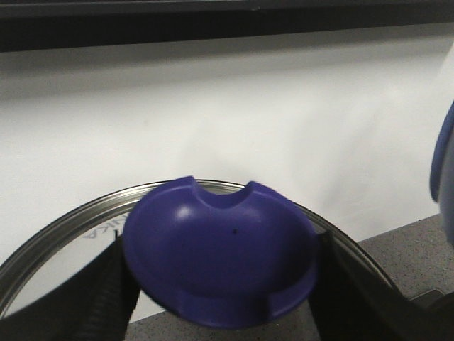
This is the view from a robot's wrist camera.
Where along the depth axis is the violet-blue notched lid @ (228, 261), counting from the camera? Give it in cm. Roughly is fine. Approximately 11 cm.
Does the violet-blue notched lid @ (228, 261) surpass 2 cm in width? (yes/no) yes
